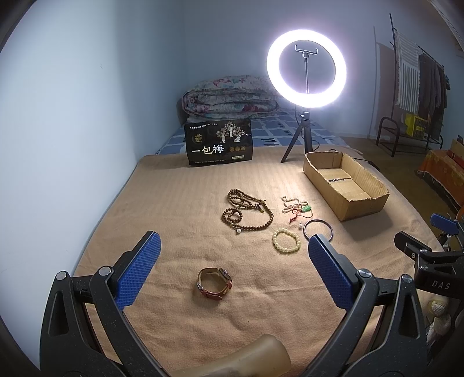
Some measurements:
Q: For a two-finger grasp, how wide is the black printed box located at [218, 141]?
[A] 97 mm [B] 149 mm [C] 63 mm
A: B
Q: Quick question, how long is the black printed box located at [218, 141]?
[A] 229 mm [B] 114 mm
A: A
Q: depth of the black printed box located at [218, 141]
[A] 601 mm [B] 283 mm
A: A
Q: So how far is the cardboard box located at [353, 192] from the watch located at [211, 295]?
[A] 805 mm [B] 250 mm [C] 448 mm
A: C
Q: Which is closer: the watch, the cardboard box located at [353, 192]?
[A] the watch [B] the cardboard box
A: A
